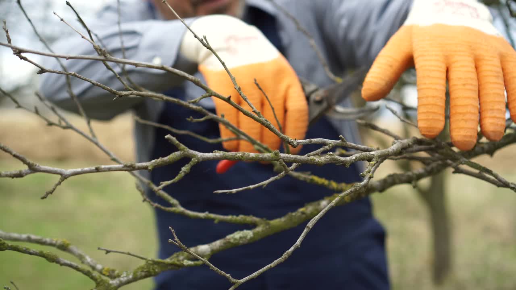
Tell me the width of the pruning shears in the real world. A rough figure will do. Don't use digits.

six centimetres

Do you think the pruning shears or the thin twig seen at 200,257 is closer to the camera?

the thin twig

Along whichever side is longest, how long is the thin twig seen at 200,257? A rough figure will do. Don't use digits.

seven centimetres

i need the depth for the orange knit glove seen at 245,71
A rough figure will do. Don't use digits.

sixty-two centimetres

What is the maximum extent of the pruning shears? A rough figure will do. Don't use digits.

twenty centimetres

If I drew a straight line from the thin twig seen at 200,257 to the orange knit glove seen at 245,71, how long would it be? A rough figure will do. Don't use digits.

twenty-three centimetres

